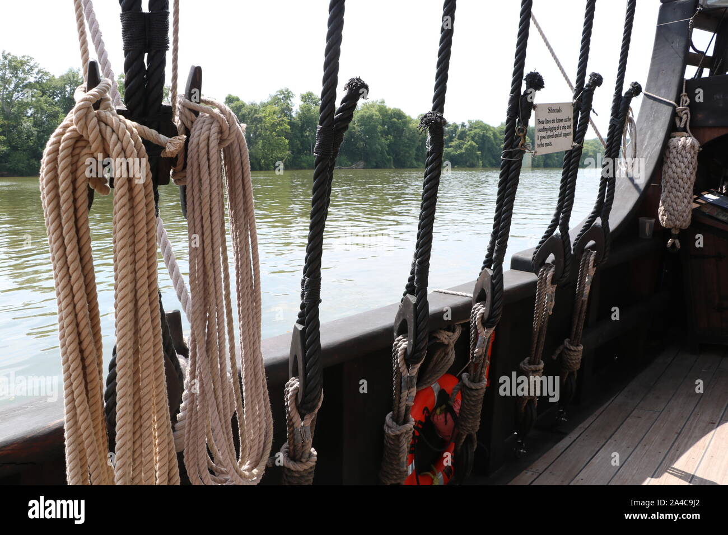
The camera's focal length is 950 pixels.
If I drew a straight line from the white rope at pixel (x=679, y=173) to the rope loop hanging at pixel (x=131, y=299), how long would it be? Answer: 2.39 m
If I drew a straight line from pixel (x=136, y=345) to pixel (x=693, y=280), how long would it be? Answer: 2.61 m
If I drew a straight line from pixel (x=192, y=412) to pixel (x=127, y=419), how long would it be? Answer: 0.18 m
